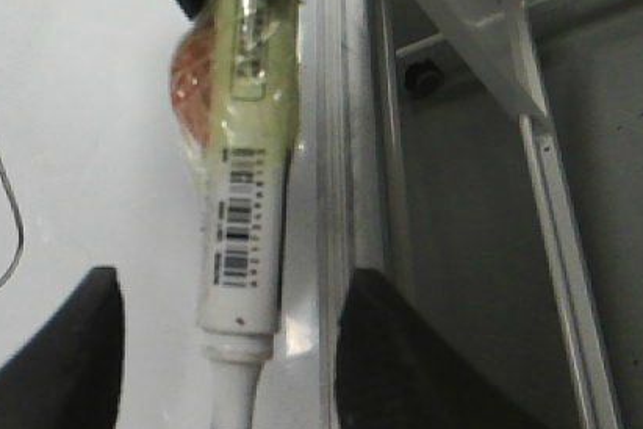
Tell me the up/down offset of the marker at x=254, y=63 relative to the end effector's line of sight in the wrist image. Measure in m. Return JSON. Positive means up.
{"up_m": 0.036}
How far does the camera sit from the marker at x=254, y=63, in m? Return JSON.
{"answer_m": 0.118}
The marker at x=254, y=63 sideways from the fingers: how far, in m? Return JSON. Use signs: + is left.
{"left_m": -0.004}
